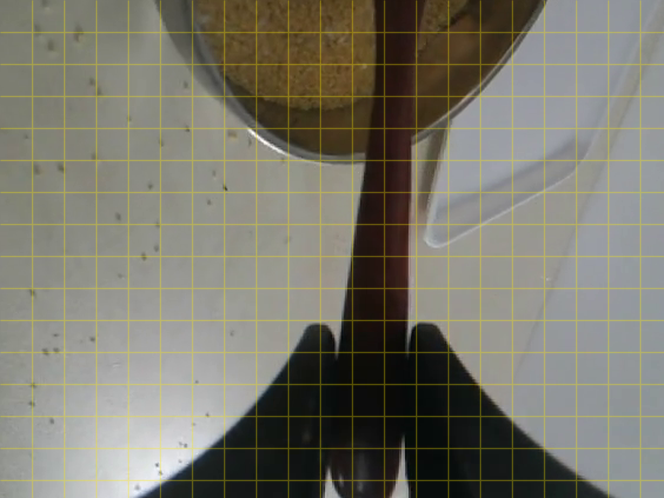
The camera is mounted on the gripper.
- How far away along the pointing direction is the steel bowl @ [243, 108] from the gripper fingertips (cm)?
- It's 3.5 centimetres.
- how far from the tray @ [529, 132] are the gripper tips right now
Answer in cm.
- Distance is 30.9 centimetres.
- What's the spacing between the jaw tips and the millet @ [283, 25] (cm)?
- My estimate: 9.4 centimetres.
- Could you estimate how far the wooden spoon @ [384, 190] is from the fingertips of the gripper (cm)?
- Estimated at 3.7 centimetres.
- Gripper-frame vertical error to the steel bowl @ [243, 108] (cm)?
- It's 4.7 centimetres up.
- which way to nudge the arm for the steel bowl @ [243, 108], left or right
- The answer is left.
